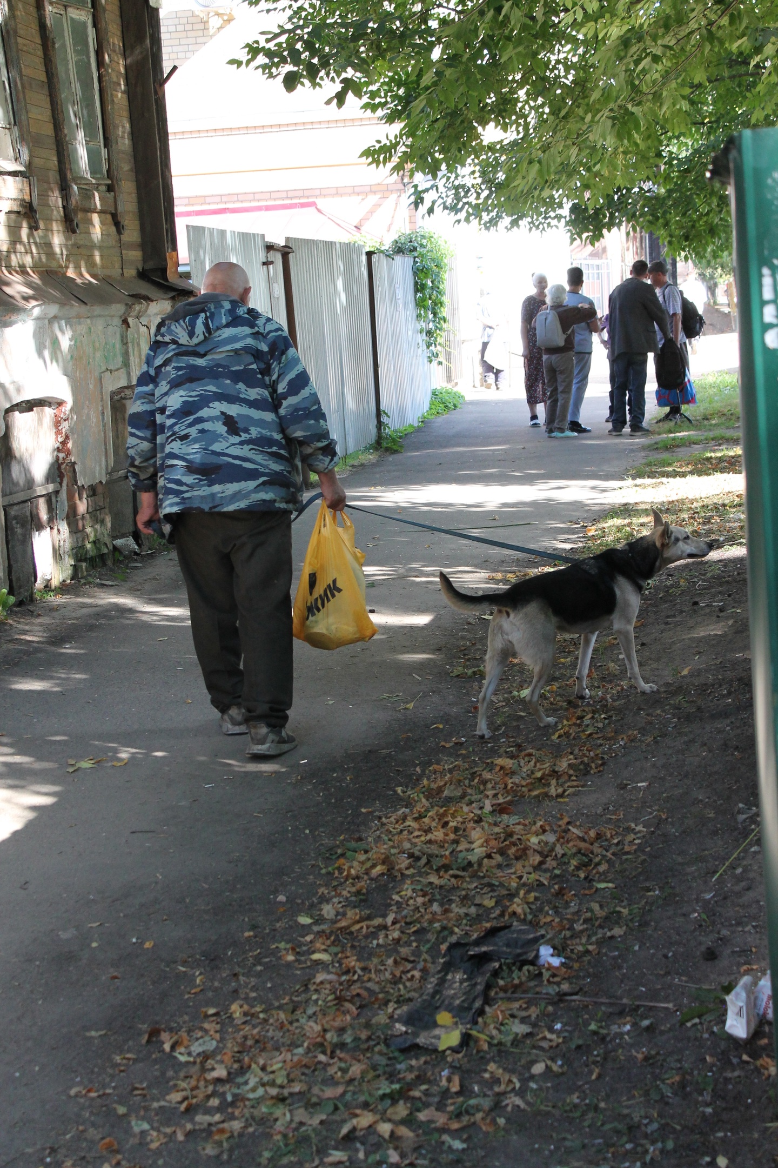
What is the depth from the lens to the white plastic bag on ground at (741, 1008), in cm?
274.6
